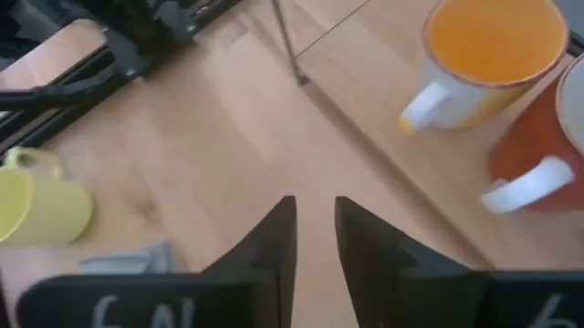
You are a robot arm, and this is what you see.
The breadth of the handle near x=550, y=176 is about 15 mm.
